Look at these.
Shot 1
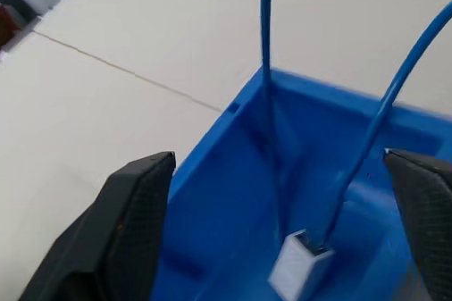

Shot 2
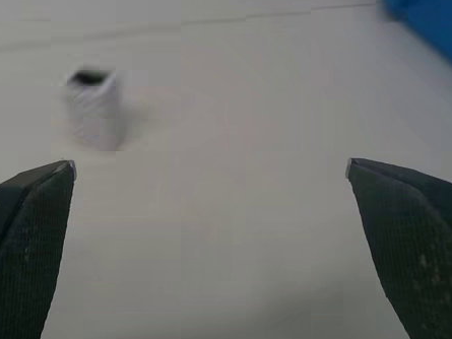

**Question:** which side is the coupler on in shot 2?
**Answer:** Left.

